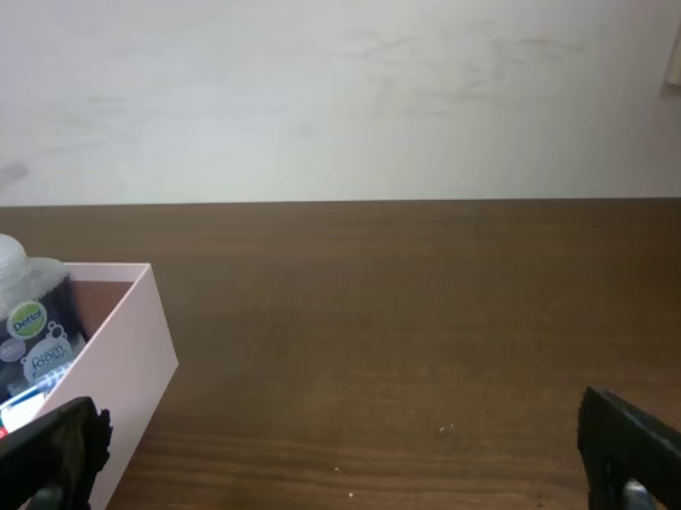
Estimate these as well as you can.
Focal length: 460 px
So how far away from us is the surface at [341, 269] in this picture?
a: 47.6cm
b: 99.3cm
a: 47.6cm
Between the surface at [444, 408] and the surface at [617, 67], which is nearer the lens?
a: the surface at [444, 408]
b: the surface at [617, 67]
a: the surface at [444, 408]
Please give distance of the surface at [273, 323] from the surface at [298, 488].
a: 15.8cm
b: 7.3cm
a: 15.8cm
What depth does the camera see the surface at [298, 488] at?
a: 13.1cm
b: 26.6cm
b: 26.6cm
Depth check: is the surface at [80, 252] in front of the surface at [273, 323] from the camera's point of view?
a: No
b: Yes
a: No
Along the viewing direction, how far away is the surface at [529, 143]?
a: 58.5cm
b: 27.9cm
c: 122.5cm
a: 58.5cm
